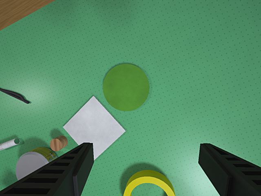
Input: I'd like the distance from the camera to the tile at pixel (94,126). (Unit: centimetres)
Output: 31.4 cm
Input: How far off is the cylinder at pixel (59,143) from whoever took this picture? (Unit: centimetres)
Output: 30.8 cm
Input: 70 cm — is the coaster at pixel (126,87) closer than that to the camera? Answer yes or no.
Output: Yes
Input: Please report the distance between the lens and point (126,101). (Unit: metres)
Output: 0.300 m
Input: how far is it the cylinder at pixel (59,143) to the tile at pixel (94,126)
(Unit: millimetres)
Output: 79 mm
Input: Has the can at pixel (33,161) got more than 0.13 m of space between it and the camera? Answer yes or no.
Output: Yes
